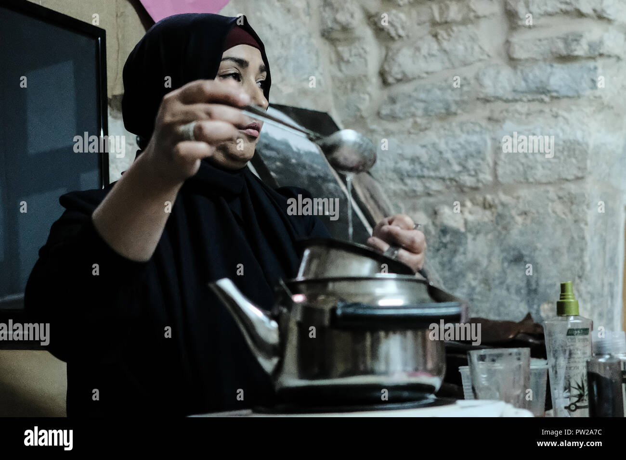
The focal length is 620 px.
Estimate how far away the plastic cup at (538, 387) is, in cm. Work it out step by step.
Endpoints: (538, 358), (534, 416)
Actual span ≈ 8.0 cm
Span in the image = √((538 − 534)² + (416 − 358)²) = 58 px
Distance from the camera = focal length × actual span / span in the image = 620 × 8.0 / 58 = 85.5 cm
